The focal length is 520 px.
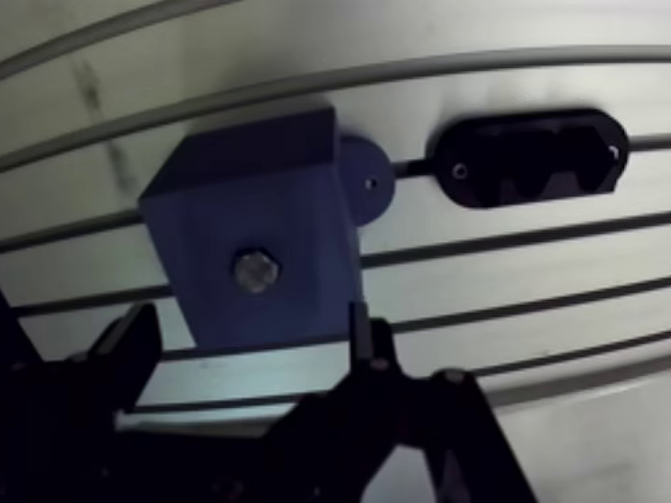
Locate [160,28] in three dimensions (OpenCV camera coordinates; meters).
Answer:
(-0.081, -0.103, 0.210)

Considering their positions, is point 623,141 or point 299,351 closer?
point 623,141

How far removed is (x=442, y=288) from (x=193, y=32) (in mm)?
189

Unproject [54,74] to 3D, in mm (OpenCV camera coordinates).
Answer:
(-141, -90, 219)

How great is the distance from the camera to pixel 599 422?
0.343 meters

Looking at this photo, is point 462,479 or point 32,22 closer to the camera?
point 462,479

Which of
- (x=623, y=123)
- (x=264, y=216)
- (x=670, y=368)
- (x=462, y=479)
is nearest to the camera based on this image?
(x=462, y=479)

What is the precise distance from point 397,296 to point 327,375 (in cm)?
7.5

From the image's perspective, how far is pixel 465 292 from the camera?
0.288m

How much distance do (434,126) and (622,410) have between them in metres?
0.271

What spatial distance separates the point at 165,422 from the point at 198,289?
0.665 ft

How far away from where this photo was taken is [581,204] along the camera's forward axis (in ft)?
0.846

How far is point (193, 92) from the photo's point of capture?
22.7cm

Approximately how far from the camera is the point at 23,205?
0.842 feet

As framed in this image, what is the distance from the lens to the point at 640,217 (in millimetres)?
268

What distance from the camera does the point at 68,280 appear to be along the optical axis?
0.285 meters

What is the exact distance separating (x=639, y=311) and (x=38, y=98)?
382 mm

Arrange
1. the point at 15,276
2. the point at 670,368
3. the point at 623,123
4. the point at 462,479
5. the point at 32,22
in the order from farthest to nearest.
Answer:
the point at 670,368 > the point at 15,276 > the point at 623,123 > the point at 32,22 > the point at 462,479

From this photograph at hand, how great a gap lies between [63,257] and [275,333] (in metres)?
0.155

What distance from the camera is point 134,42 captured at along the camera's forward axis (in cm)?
21.3

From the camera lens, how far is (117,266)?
27.9 centimetres

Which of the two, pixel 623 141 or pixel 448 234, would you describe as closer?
pixel 623 141

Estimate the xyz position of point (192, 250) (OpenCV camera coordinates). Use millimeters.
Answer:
(-54, 0, 191)
